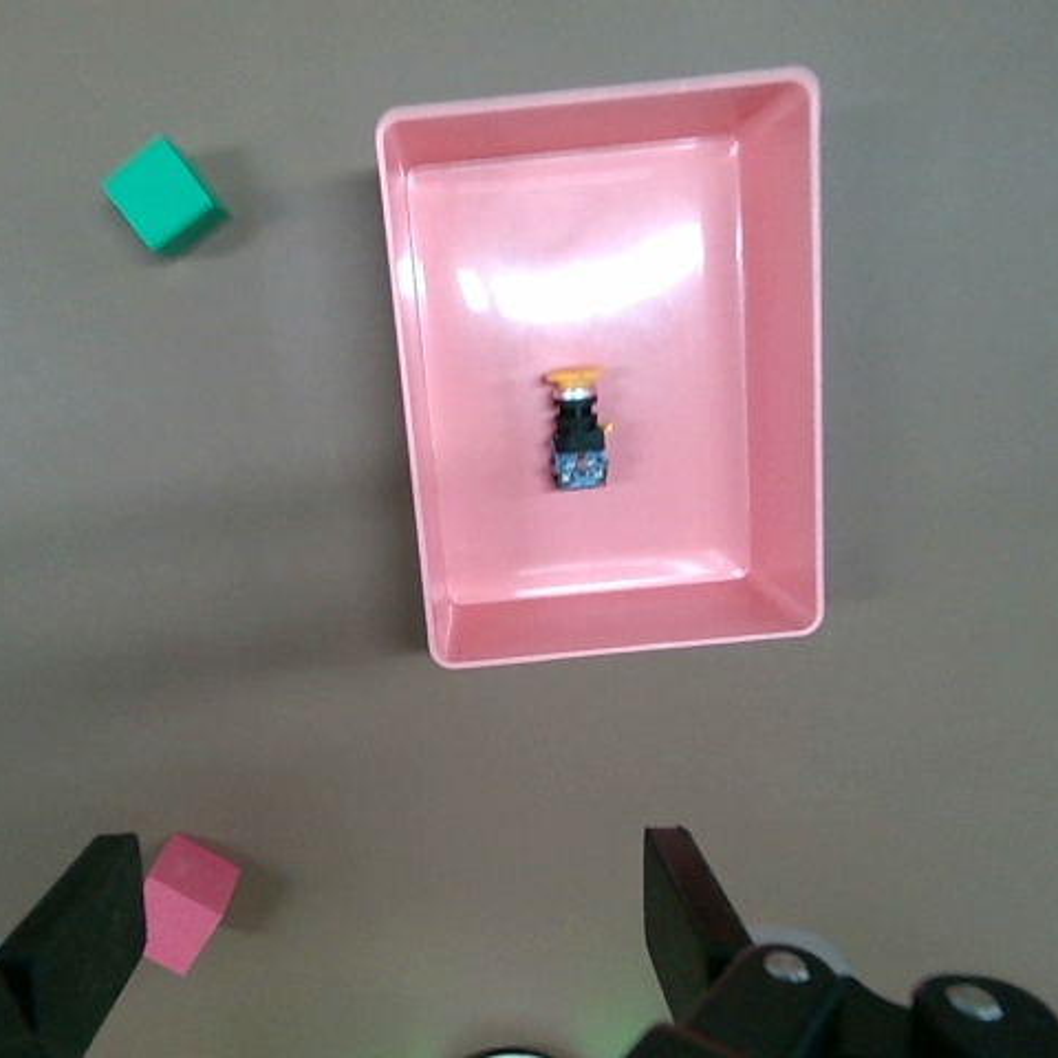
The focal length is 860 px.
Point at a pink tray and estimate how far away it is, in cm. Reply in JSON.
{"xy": [618, 230], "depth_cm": 56.2}
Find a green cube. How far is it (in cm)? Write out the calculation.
Position in the image: (168, 203)
Endpoints: (133, 225), (198, 172)
Apparent span = √((198 - 133)² + (225 - 172)²) = 84 px
Actual span ≈ 5.2 cm
Depth = focal length × actual span / apparent span = 860 × 5.2 / 84 = 53.2 cm
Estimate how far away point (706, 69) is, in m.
0.542
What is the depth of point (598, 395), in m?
0.587
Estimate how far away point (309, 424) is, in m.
0.593
